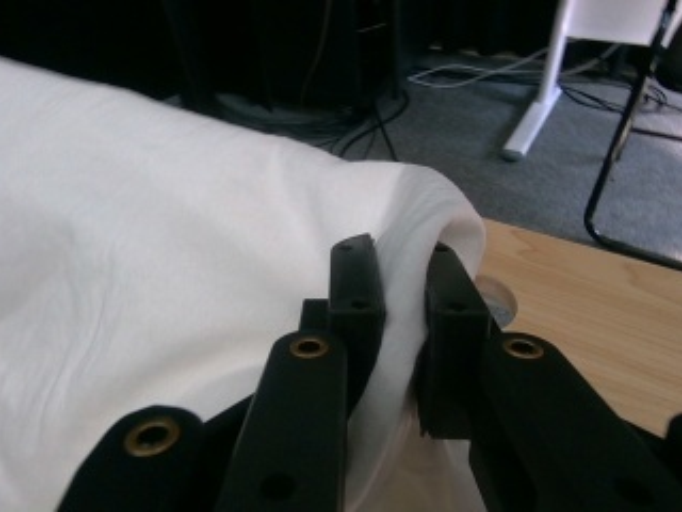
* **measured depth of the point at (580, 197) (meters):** 1.3
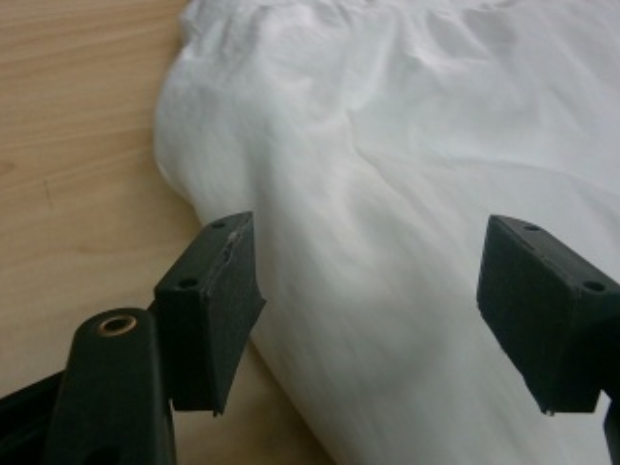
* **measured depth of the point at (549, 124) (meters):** 0.2
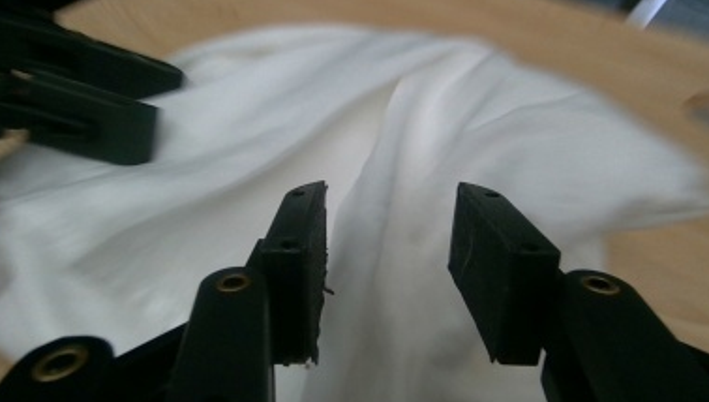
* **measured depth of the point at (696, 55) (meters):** 0.3
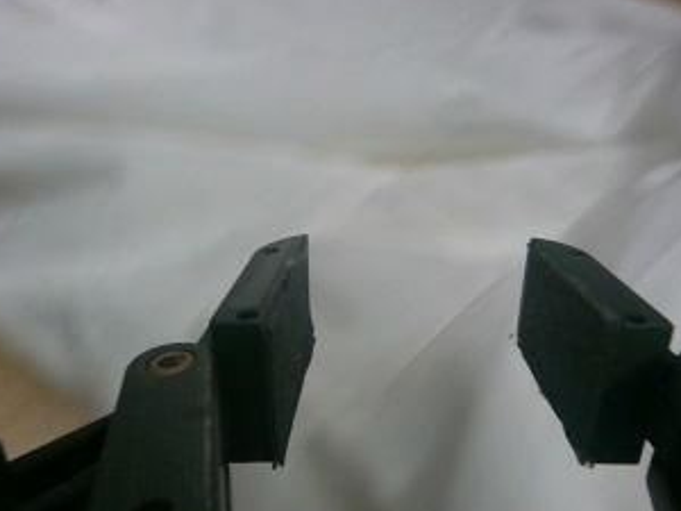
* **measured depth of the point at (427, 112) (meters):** 0.3
